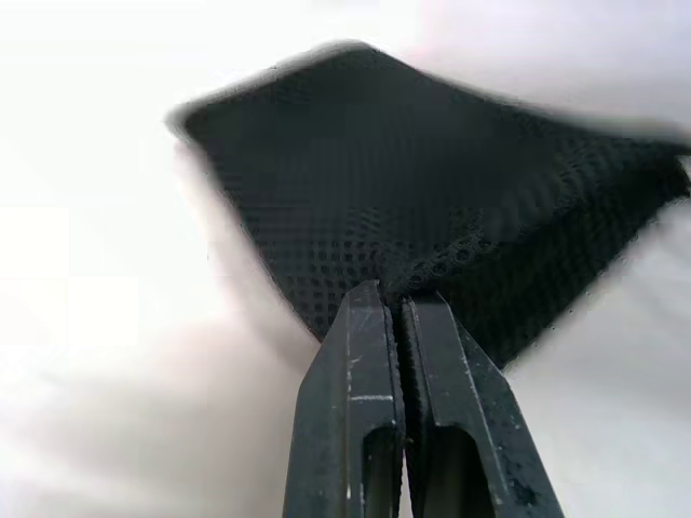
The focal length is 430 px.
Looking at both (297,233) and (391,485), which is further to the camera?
(297,233)

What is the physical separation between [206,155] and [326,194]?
2.37 inches

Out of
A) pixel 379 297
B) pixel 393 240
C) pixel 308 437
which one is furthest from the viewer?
pixel 393 240

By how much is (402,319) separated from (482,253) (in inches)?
1.17

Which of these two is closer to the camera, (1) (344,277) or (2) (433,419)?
(2) (433,419)

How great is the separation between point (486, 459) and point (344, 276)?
60 mm

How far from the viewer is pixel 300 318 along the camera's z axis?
10.8cm

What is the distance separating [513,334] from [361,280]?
0.122ft

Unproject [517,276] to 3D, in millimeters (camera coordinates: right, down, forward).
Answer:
(39, 4, 97)

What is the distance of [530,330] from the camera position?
9.8 cm

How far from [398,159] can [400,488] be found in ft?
0.343

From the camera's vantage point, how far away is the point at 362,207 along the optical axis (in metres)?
0.125

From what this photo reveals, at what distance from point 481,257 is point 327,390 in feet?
0.162

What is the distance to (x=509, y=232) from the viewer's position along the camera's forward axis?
9.8 cm

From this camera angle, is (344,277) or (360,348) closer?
(360,348)

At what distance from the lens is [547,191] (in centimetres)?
10.4

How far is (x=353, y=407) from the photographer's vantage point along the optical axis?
58mm

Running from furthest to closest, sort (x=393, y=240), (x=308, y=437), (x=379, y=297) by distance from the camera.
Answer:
(x=393, y=240) > (x=379, y=297) > (x=308, y=437)

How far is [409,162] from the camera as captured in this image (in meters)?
0.138

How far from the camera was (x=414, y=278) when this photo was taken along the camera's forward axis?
3.35 inches

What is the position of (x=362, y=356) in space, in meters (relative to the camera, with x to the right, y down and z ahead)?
(0.003, 0.015, 0.066)

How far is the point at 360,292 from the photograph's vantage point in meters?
0.081

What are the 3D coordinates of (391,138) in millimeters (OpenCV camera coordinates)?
(16, -44, 153)
